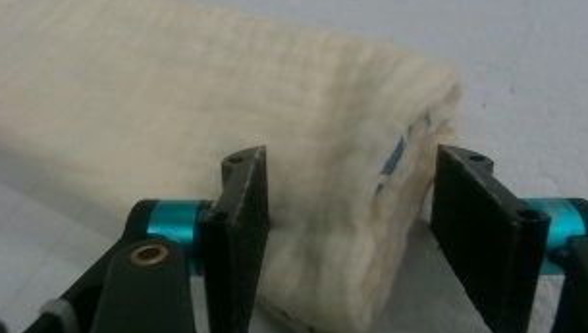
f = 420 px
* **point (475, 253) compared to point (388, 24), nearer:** point (475, 253)
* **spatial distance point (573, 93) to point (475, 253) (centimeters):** 7.8
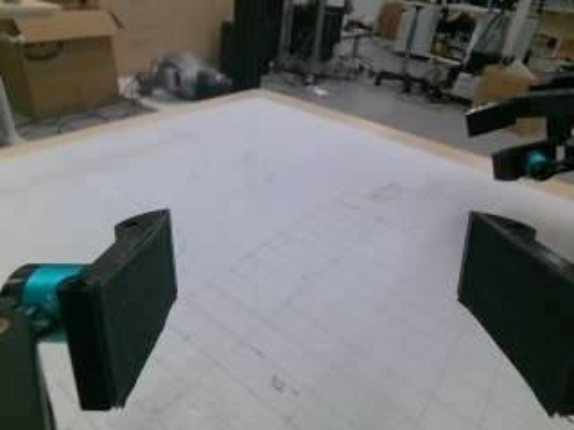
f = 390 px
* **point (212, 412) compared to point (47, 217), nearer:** point (212, 412)
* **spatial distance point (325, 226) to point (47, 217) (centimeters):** 21.8
